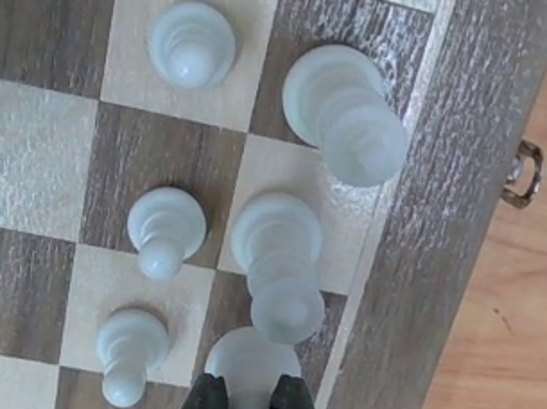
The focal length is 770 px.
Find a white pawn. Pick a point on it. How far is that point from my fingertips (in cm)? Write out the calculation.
Where the fingertips would meet: at (257, 398), depth: about 14.9 cm
White pawn: at (165, 221), depth: about 15.7 cm
Ahead = object depth - fingertip depth = 15.7 - 14.9 = 0.8 cm
Right of the fingertips: about -1.9 cm
Down from the fingertips: about -3.5 cm
Distance = sqrt(ahead^2 + right^2 + down^2) = sqrt(0.8^2 + (-1.9)^2 + (-3.5)^2) = 4.1 cm
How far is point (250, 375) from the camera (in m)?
0.141
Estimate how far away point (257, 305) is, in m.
0.138
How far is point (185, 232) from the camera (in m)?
0.158
